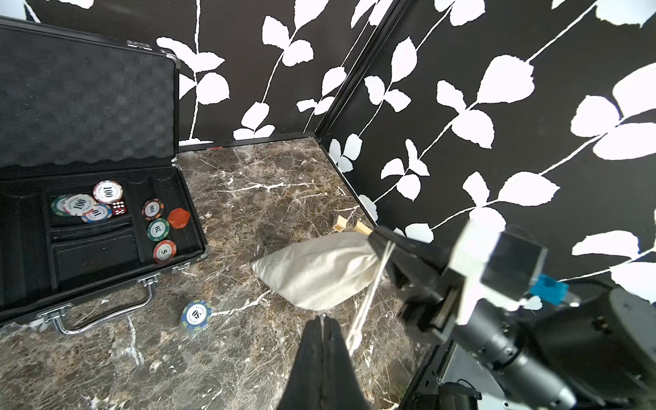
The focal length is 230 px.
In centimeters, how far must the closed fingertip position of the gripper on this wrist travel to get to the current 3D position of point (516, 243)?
14.5

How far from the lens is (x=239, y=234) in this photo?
51.8 centimetres

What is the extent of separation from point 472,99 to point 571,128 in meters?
0.193

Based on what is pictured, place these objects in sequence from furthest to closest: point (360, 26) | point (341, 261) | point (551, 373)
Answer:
1. point (360, 26)
2. point (341, 261)
3. point (551, 373)

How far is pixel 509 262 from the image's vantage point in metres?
0.150

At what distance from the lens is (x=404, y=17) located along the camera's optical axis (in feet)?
2.049

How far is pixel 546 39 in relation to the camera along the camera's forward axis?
1.494 ft

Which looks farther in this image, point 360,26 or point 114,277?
point 360,26

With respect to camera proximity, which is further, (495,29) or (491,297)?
(495,29)

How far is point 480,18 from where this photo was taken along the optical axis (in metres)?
0.518

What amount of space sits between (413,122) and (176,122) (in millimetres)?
601

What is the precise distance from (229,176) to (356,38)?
1.641 feet

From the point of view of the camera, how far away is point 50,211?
0.369 metres

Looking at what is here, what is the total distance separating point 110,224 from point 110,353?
0.626ft

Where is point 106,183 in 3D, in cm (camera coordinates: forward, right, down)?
(41.5, -39.0, -2.6)

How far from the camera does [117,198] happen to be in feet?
1.388

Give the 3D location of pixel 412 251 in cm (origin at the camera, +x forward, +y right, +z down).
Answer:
(24.4, 9.6, 5.3)

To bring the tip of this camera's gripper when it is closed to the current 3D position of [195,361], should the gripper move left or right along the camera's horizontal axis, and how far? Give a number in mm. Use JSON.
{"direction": "left", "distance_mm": 204}

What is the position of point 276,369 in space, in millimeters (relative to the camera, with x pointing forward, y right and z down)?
(418, -84, 290)

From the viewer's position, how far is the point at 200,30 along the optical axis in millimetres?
411

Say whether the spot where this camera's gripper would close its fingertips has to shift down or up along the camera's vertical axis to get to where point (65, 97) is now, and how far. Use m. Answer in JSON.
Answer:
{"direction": "up", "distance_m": 0.186}

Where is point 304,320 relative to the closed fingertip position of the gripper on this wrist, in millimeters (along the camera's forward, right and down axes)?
(393, -38, 192)

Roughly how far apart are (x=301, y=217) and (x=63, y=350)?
0.459 m

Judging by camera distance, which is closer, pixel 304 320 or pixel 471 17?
pixel 304 320

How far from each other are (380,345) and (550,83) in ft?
2.102

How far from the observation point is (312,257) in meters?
0.340

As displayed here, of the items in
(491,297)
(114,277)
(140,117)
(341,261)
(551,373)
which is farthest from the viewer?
(140,117)
